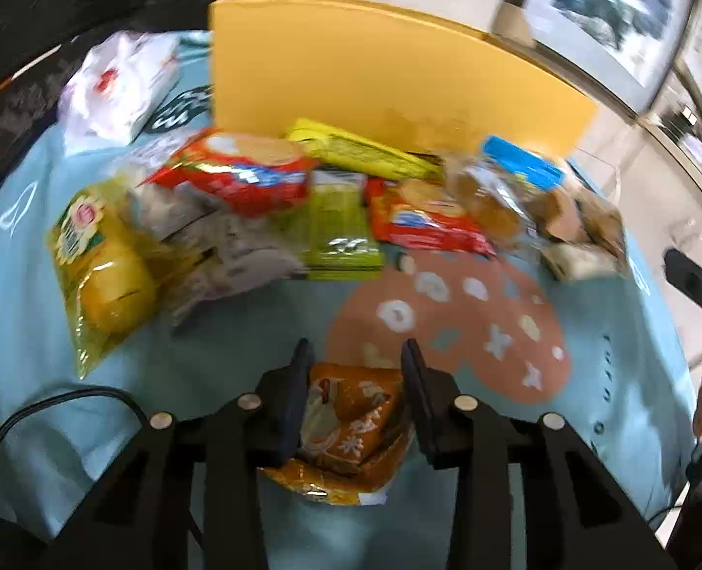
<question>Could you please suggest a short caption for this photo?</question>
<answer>Gripper reaching for a wrapped snack</answer>
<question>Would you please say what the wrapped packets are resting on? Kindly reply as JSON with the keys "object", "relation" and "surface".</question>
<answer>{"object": "wrapped packets", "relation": "on", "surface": "blue tablecloth"}</answer>
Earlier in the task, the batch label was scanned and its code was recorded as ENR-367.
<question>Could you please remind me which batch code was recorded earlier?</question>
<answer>The batch code recorded earlier was ENR-367.</answer>
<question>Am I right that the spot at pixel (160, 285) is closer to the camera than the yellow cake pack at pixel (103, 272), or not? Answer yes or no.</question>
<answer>no</answer>
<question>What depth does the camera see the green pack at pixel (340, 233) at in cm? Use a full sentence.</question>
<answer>The estimated depth of the green pack at pixel (340, 233) from the camera is 15.9 centimetres.</answer>
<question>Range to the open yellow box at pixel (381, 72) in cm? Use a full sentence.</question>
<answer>The open yellow box at pixel (381, 72) appears at a camera distance of 15.2 centimetres.</answer>
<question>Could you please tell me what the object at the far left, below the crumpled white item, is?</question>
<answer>A yellow wrapped snack</answer>
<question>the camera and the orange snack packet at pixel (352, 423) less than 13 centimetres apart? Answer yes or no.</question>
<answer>yes</answer>
